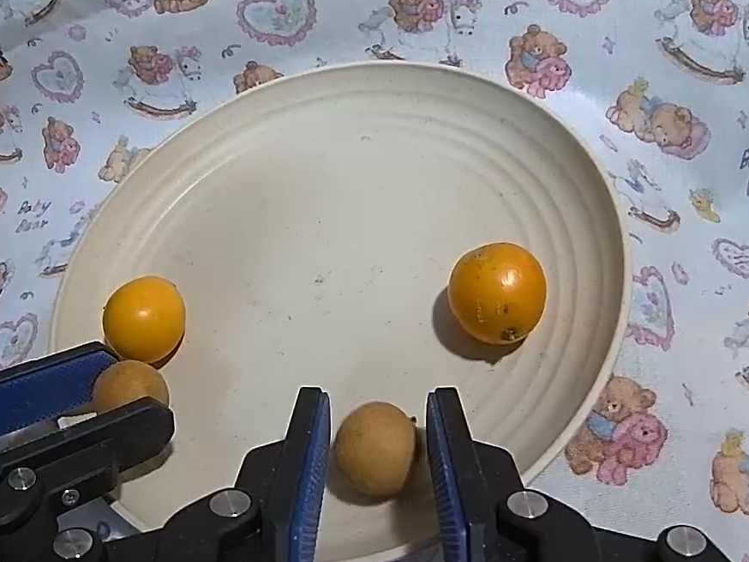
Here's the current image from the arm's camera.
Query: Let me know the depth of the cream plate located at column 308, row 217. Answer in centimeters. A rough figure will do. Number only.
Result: 20
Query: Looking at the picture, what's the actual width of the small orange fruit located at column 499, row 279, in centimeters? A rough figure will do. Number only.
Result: 3
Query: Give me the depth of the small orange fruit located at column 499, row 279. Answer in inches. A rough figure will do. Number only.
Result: 5
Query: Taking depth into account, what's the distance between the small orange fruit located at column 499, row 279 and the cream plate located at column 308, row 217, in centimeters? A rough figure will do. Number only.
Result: 8
